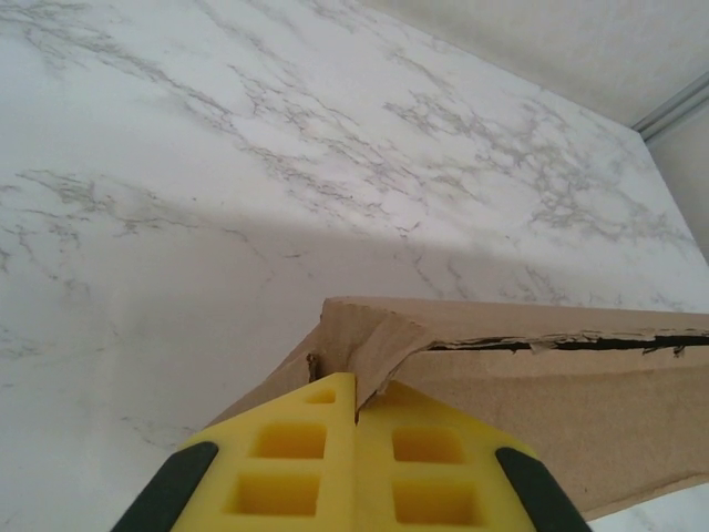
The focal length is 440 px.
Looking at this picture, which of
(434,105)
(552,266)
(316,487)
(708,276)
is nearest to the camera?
(316,487)

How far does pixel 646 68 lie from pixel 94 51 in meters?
0.765

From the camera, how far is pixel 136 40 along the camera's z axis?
1.074ft

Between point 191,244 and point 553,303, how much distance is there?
1.104 feet

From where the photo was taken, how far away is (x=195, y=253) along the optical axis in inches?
10.73

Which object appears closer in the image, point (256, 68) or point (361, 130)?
point (256, 68)

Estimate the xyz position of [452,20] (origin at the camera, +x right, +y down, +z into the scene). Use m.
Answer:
(0.133, -0.326, 0.576)

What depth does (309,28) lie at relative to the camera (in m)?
0.439

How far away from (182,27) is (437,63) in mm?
303

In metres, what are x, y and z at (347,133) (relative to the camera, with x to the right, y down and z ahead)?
(-0.005, -0.118, 0.392)

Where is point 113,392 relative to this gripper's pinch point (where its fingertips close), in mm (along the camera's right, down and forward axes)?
(-122, 35, 122)

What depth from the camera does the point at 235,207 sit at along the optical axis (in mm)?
301

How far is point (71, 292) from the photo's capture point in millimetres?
230

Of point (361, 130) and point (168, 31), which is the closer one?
point (168, 31)

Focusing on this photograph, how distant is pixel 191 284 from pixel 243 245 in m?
0.045

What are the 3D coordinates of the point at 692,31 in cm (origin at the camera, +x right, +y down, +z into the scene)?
(49.5, -33.9, 62.8)

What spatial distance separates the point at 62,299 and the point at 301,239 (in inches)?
5.93

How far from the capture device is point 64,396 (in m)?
0.208

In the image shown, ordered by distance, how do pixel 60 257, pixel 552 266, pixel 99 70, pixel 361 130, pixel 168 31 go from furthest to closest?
pixel 552 266 > pixel 361 130 > pixel 168 31 > pixel 99 70 > pixel 60 257

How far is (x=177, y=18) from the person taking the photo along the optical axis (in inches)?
14.14

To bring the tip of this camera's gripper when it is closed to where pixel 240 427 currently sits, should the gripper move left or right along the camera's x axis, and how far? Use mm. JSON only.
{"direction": "left", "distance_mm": 19}

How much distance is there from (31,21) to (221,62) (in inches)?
5.01

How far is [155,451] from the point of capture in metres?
0.214

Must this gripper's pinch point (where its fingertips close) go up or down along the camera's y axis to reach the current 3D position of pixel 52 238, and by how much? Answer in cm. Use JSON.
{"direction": "up", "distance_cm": 4.4}

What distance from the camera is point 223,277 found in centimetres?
27.4

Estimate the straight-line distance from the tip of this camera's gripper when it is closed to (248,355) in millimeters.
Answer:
177

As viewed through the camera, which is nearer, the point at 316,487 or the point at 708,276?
the point at 316,487
